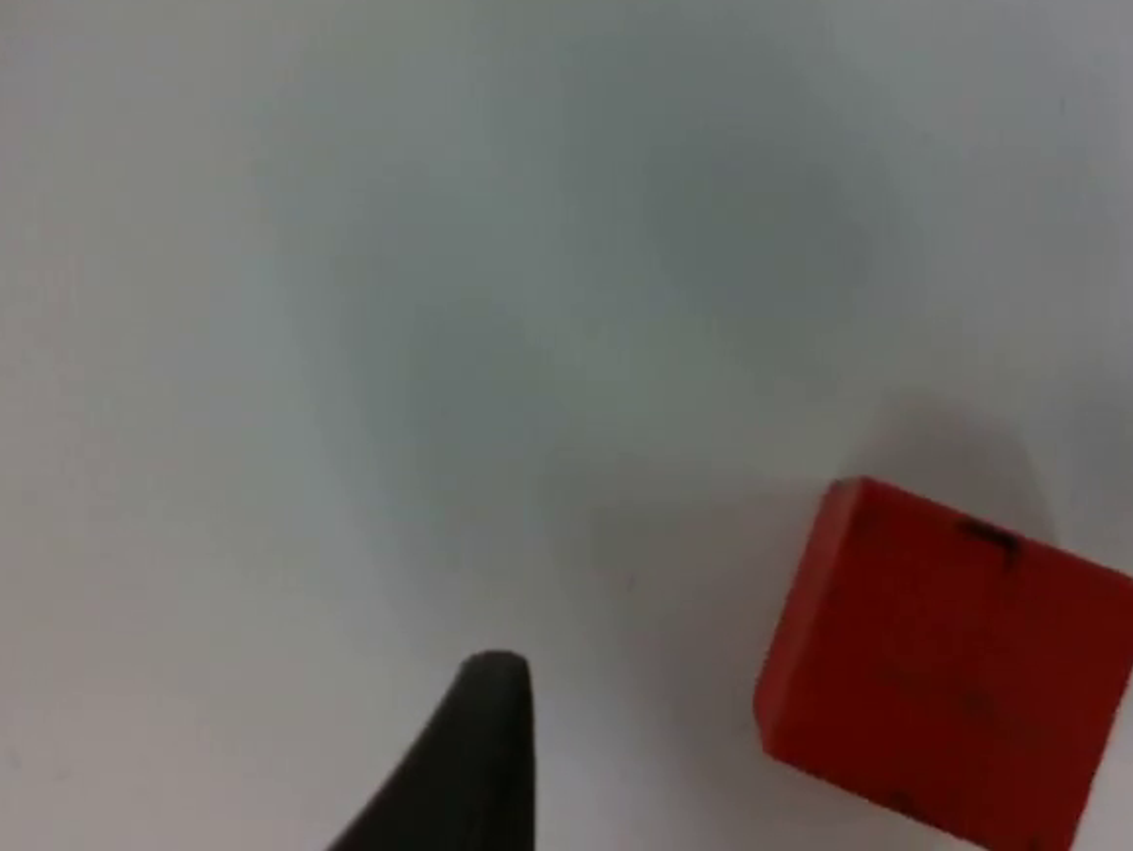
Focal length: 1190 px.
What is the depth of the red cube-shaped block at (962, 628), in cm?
19.7
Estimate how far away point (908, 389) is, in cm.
25.1
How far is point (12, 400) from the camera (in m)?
0.275
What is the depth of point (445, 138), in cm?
26.9
